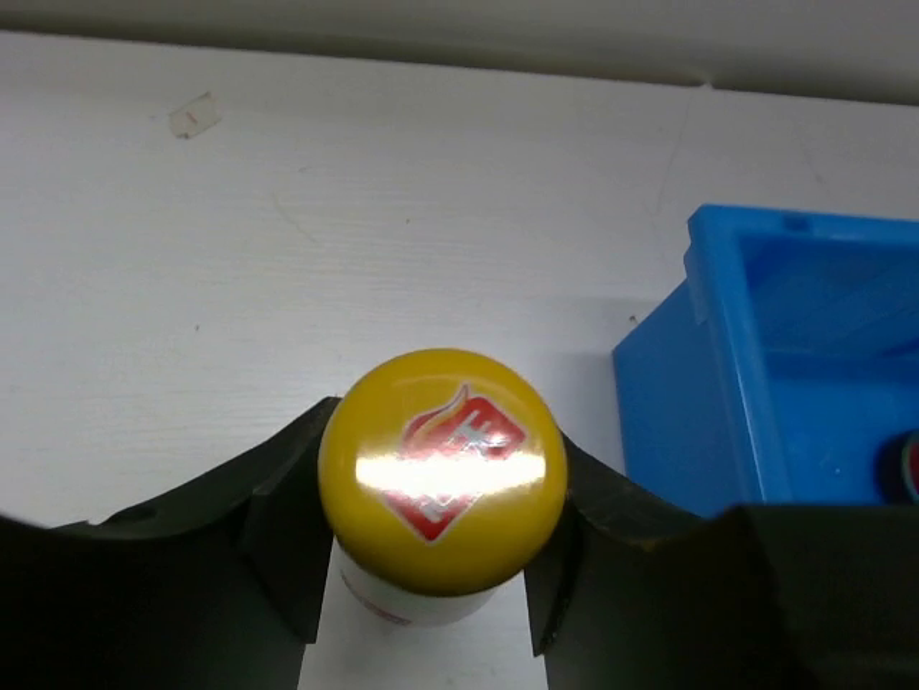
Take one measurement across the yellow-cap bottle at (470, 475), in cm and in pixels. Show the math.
Physical size ≈ 4.0 cm
Endpoints: (327, 515), (564, 450)
Apparent size = √((564 - 327)² + (515 - 450)²) = 246 px
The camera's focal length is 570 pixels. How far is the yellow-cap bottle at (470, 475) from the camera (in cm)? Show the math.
Distance = focal length × physical size / apparent size = 570 × 4.0 / 246 = 9.3 cm
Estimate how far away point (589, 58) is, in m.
0.38
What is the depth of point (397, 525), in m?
0.09
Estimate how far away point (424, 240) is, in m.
0.30
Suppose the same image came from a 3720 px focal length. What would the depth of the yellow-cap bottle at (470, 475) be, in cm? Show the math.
Distance = focal length × physical size / apparent size = 3720 × 4.0 / 246 = 60.5 cm
